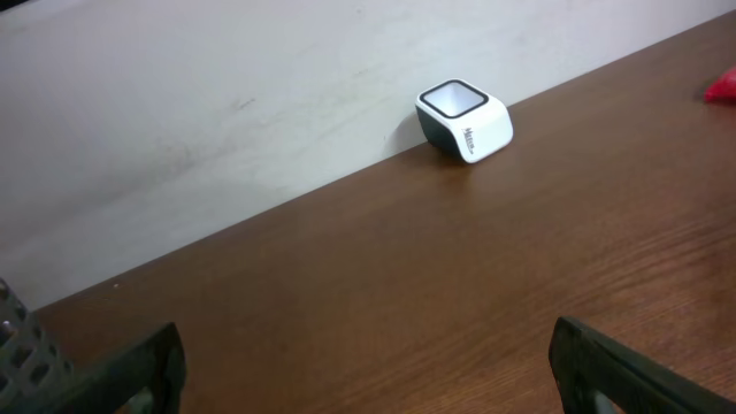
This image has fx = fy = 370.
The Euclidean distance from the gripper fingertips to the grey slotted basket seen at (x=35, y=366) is 371 millimeters.
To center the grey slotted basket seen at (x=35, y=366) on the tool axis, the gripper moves 283 millimeters to the left and 186 millimeters down.
